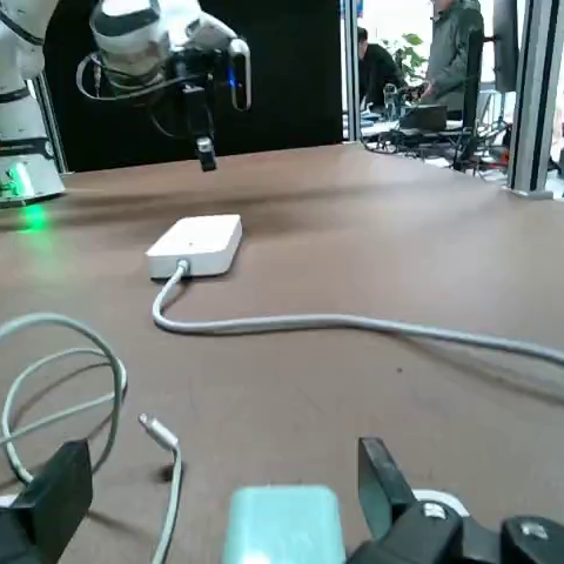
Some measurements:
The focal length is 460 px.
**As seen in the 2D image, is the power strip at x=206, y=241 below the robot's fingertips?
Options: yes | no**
no

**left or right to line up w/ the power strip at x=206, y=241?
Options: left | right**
left

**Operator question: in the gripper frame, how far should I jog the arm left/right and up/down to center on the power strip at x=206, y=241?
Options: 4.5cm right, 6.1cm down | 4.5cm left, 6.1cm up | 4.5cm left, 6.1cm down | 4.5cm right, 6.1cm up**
4.5cm left, 6.1cm up

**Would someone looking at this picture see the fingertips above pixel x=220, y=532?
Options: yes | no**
yes

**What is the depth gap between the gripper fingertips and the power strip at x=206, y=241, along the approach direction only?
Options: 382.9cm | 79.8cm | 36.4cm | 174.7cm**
36.4cm

